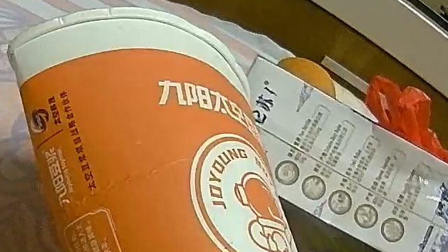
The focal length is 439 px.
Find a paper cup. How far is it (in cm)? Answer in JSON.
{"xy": [169, 218], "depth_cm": 9.5}
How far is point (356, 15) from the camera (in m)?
0.383
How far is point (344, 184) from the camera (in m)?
0.193
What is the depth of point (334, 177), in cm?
19.4
